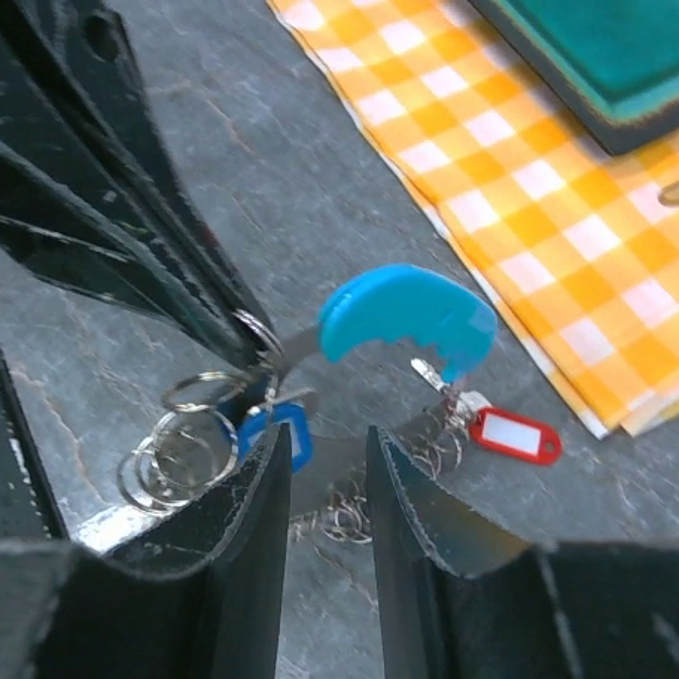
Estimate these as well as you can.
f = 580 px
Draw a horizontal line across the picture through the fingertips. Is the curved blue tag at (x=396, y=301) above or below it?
Above.
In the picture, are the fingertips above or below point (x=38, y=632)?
Above.
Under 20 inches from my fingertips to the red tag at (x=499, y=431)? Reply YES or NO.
YES.
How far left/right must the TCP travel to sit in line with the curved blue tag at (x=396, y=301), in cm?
2.2 centimetres to the right.
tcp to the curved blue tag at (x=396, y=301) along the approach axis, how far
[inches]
Approximately 2.3 inches.
